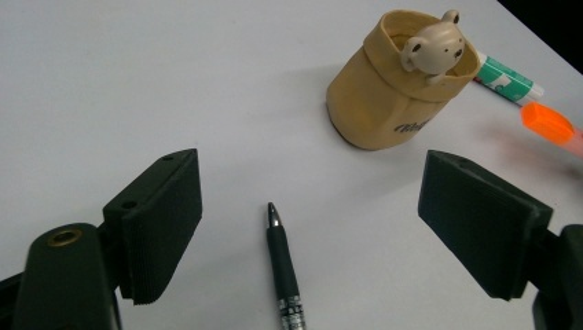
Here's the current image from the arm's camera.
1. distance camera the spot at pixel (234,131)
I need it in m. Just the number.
0.209
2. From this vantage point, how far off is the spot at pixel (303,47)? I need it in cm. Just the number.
28.0
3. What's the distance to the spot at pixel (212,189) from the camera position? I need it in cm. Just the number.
18.2
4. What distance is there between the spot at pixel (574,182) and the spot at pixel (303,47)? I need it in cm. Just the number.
29.5
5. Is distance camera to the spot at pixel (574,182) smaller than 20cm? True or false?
False.
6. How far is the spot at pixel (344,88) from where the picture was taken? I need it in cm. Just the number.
21.6
